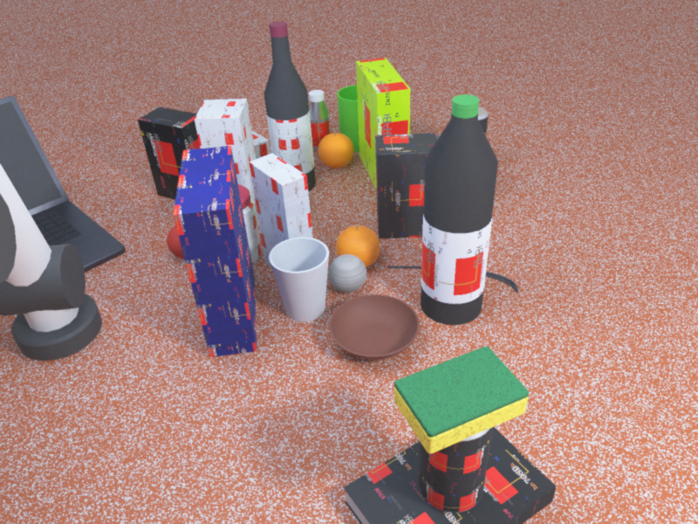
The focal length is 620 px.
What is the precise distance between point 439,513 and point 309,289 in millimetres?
342

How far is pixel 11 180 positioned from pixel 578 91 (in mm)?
1240

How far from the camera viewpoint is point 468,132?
712 millimetres

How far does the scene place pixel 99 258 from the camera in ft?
3.301

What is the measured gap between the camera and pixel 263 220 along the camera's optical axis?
3.051ft

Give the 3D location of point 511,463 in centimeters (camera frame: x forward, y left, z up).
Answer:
(65.2, -17.2, -21.2)

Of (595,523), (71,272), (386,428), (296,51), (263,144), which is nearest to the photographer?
(595,523)

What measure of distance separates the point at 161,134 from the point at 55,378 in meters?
0.464

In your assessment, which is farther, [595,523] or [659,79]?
[659,79]

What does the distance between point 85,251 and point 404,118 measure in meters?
0.581

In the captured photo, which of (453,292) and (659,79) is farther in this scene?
(659,79)

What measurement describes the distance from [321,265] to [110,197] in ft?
1.862

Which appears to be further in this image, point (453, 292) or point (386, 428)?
point (453, 292)

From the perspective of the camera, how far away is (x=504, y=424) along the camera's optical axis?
725mm

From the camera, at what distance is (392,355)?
0.784 meters

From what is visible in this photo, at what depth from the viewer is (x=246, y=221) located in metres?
0.943

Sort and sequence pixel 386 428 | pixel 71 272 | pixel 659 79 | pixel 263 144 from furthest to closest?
pixel 659 79 > pixel 263 144 > pixel 71 272 > pixel 386 428

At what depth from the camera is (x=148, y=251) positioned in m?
1.038

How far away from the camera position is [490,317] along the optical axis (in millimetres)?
871

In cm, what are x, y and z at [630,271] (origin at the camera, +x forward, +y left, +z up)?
(93.8, -42.7, -1.4)

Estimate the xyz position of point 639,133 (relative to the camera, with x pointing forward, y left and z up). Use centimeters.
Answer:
(129.6, -60.9, 27.0)

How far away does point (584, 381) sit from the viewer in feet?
2.531

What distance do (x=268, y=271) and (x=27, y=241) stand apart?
35.2cm
